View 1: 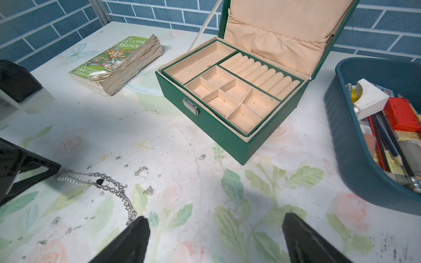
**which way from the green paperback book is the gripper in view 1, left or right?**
Right.

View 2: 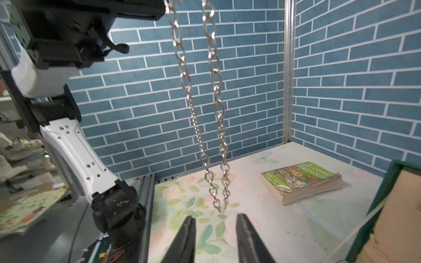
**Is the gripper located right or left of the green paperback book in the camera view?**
Left.

